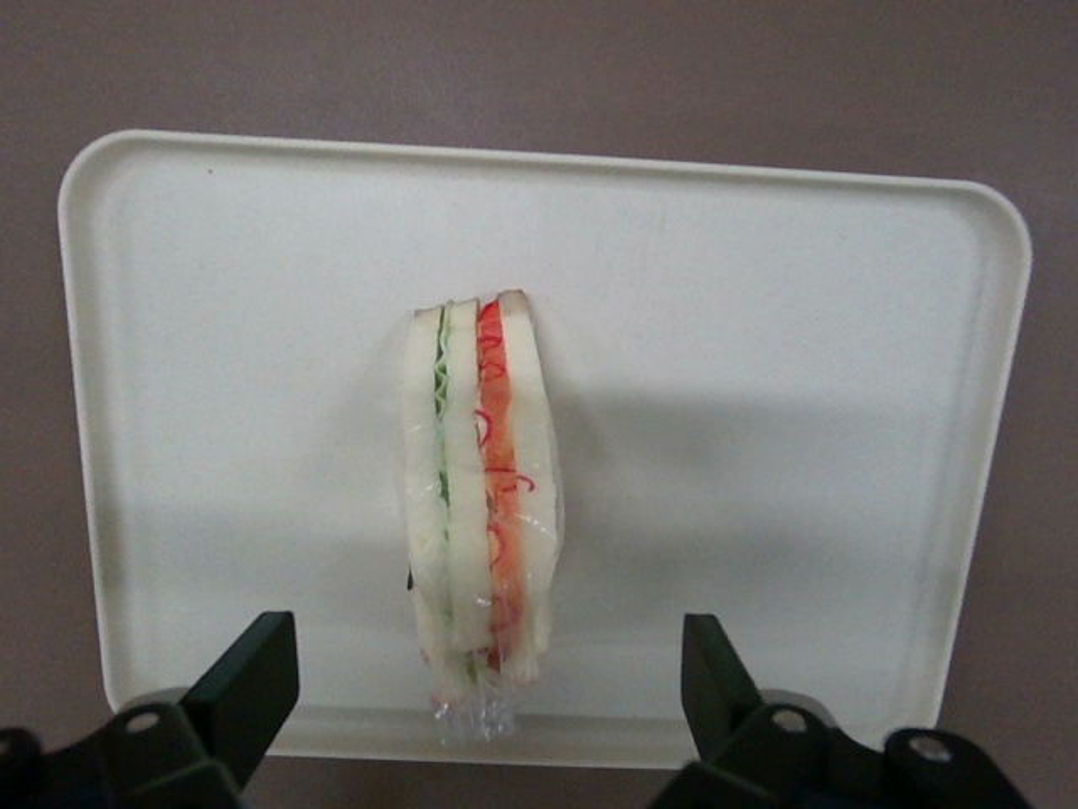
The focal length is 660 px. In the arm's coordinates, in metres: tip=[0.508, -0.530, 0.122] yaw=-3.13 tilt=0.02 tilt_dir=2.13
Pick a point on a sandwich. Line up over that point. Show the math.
Sandwich: at (480, 508)
Where the gripper would land: (504, 540)
Offset right in the picture ~ -0.008 m
Offset up in the picture ~ 0.010 m
Picture right, in the arm's axes = (cos(yaw), sin(yaw)) = (cos(-3.13), sin(-3.13)) = (-1.000, -0.012)
Picture up, in the arm's axes = (-sin(yaw), cos(yaw)) = (0.012, -1.000)
Move = offset right * picture right + offset up * picture up = -0.008 * (-1.000, -0.012) + 0.010 * (0.012, -1.000) = (0.008, -0.010) m
Goal = tip + move = (0.508, -0.530) + (0.008, -0.010) = (0.516, -0.540) m
Length of the move = sqrt(0.008**2 + (-0.010)**2) = 0.013 m
Lined up to begin with (within 0.02 m)? 0.013 < 0.02, so yes
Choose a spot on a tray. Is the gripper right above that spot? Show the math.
Tray: at (944, 337)
Where the gripper would land: (504, 540)
Offset right in the picture ~ 0.182 m
Offset up in the picture ~ 0.061 m
Picture right, in the arm's axes = (cos(yaw), sin(yaw)) = (cos(-3.13), sin(-3.13)) = (-1.000, -0.012)
Picture up, in the arm's axes = (-sin(yaw), cos(yaw)) = (0.012, -1.000)
Move = offset right * picture right + offset up * picture up = 0.182 * (-1.000, -0.012) + 0.061 * (0.012, -1.000) = (-0.181, -0.063) m
Goal = tip + move = (0.508, -0.530) + (-0.181, -0.063) = (0.327, -0.593) m
Length of the move = sqrt((-0.181)**2 + (-0.063)**2) = 0.192 m
Lined up (within 0.02 m)? 0.192 >= 0.02, so no
